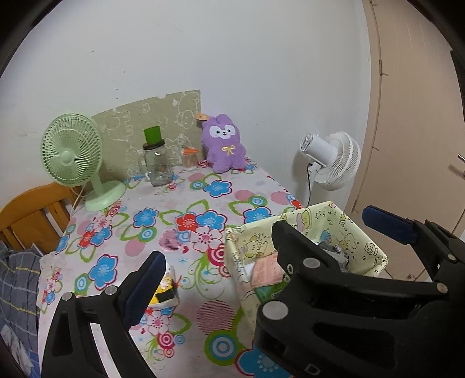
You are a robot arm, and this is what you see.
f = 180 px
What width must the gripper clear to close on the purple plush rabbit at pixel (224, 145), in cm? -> 12.0 centimeters
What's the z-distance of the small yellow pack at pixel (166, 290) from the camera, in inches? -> 9.4 inches
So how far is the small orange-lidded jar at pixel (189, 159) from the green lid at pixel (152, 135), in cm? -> 16.2 centimeters
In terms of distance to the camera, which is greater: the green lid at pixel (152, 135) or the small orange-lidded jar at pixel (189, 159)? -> The small orange-lidded jar
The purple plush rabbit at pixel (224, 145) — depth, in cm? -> 56.7 centimeters
